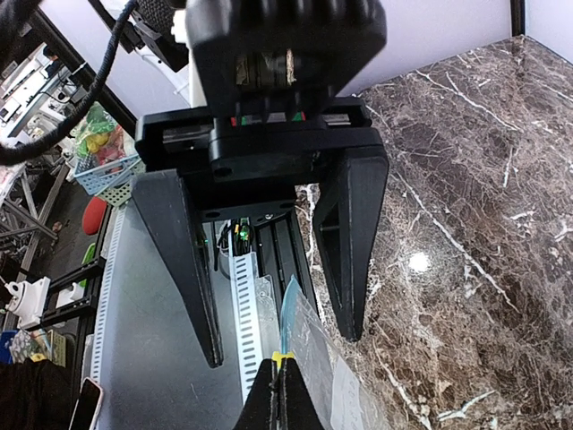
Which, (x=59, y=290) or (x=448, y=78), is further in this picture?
(x=59, y=290)

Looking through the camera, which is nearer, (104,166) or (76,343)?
(76,343)

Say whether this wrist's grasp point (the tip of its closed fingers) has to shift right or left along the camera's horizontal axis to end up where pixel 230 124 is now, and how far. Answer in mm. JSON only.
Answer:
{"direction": "left", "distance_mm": 19}

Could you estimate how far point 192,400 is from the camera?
390 millimetres

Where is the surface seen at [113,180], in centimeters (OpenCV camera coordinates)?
(-43.4, -9.2, 72.5)

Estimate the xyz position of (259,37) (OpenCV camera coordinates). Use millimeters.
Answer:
(-3, -27, 42)

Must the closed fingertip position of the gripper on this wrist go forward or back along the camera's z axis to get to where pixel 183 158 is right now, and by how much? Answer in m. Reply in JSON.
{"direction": "forward", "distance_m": 0.028}

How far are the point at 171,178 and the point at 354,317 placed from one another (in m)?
0.088

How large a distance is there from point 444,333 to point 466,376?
6.0cm

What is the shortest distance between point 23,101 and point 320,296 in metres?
4.559

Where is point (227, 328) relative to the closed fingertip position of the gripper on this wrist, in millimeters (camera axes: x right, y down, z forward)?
(-76, 118, 345)

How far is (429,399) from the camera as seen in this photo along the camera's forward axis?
0.896ft

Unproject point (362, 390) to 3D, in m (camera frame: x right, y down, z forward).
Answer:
(0.099, 0.205, 0.312)

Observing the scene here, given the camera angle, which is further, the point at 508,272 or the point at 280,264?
the point at 280,264

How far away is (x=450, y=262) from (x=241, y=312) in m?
0.306

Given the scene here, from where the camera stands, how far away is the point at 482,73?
50.1cm

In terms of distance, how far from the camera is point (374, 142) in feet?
0.381

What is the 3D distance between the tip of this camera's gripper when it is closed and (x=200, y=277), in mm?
44

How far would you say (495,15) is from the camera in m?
0.527

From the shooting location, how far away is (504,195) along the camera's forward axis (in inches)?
14.08

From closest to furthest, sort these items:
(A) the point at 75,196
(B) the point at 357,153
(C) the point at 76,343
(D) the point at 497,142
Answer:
(B) the point at 357,153, (D) the point at 497,142, (C) the point at 76,343, (A) the point at 75,196

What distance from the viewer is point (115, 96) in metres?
0.591

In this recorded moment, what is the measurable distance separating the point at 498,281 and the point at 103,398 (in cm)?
68.4

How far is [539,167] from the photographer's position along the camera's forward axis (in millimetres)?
348

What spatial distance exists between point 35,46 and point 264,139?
2.760ft

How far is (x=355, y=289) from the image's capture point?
0.380ft

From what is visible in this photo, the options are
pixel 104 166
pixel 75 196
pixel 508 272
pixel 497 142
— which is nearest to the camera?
pixel 508 272
